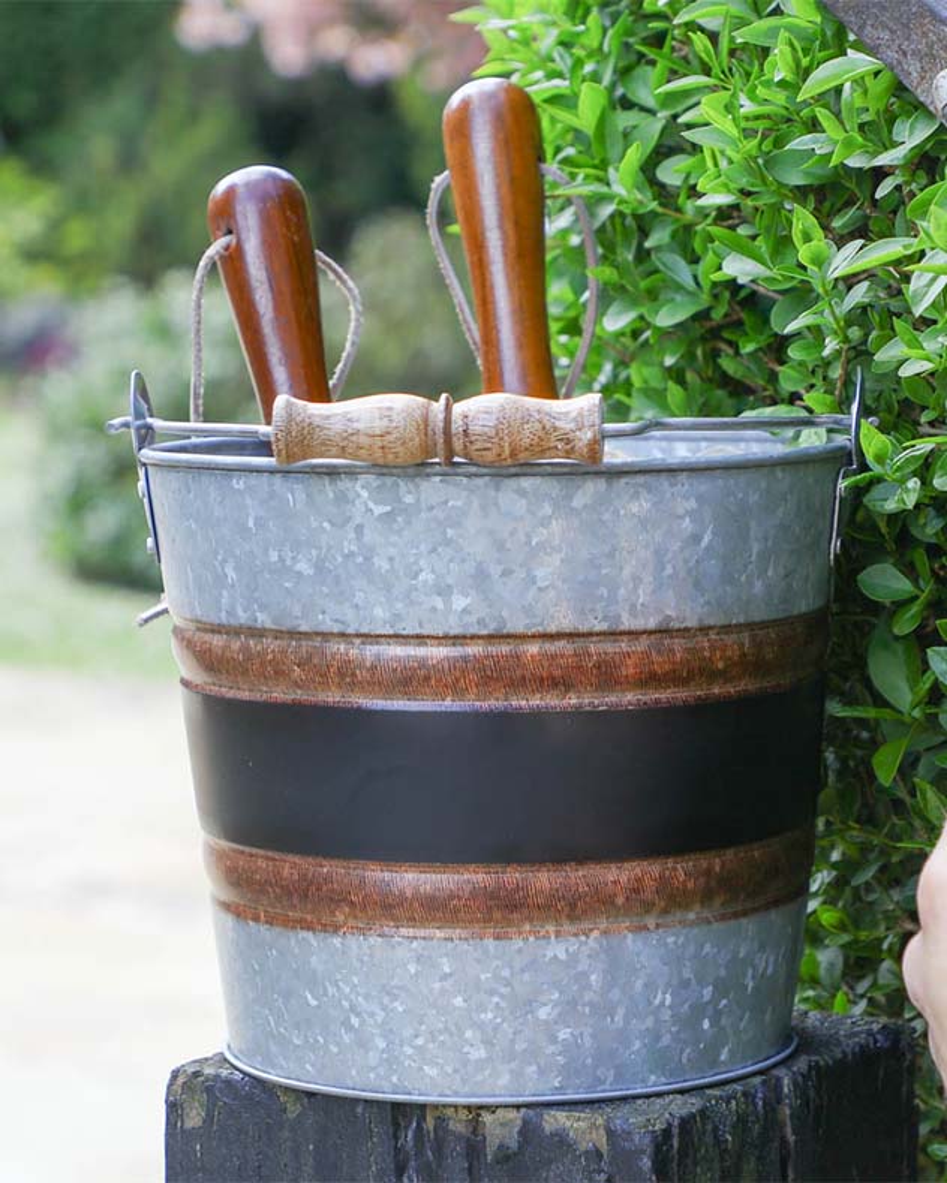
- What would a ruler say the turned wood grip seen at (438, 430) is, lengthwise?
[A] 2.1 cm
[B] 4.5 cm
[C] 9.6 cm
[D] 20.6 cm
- [C] 9.6 cm
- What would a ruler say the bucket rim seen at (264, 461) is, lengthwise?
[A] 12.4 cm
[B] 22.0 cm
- [B] 22.0 cm
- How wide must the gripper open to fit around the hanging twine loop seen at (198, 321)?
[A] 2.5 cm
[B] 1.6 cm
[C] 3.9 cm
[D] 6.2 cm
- [D] 6.2 cm
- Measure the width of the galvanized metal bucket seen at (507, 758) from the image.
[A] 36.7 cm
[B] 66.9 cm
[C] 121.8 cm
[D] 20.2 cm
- [D] 20.2 cm
